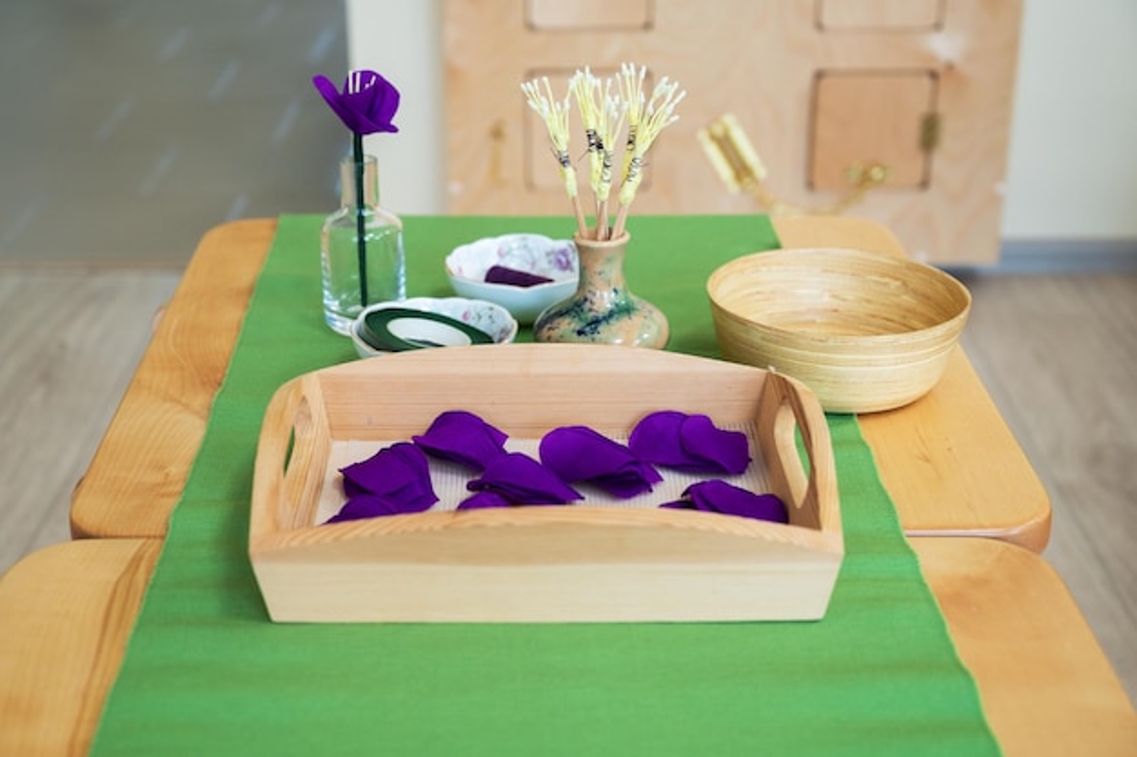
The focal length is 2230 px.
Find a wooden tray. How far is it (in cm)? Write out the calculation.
Position in the image: (543, 536)
Edge pixels: (255, 492), (832, 498)
Size in the image = √((832 − 255)² + (498 − 492)²) = 577 px
Actual size ≈ 34.5 cm
Distance = focal length × actual size / size in the image = 2230 × 34.5 / 577 = 133.3 cm
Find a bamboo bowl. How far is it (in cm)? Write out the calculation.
Position in the image: (841, 322)
Edge pixels: (711, 302), (958, 340)
Size in the image = √((958 − 711)² + (340 − 302)²) = 250 px
Actual size ≈ 18.8 cm
Distance = focal length × actual size / size in the image = 2230 × 18.8 / 250 = 167.7 cm
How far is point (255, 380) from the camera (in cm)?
162.7
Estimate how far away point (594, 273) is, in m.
1.59
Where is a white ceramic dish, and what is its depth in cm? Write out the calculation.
Position in the image: (436, 327)
Edge pixels: (351, 329), (514, 320)
Size in the image = √((514 − 351)² + (329 − 320)²) = 163 px
Actual size ≈ 12.2 cm
Distance = focal length × actual size / size in the image = 2230 × 12.2 / 163 = 166.9 cm
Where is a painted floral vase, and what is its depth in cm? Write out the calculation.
Position in the image: (603, 304)
Edge pixels: (576, 285), (665, 345)
Size in the image = √((665 − 576)² + (345 − 285)²) = 107 px
Actual size ≈ 7.7 cm
Distance = focal length × actual size / size in the image = 2230 × 7.7 / 107 = 160.5 cm
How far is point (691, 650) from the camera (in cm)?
131.2
